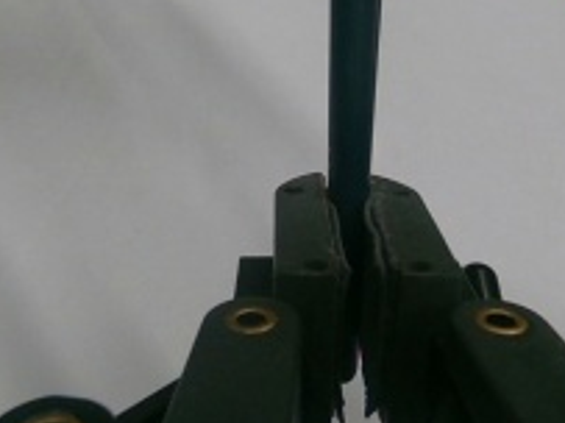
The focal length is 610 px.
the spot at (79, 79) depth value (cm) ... 19.4
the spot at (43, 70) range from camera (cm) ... 19.2
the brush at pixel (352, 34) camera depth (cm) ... 7.6
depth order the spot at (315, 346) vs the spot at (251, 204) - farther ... spot at (251, 204)
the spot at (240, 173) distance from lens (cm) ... 18.5
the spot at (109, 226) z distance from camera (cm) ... 15.9
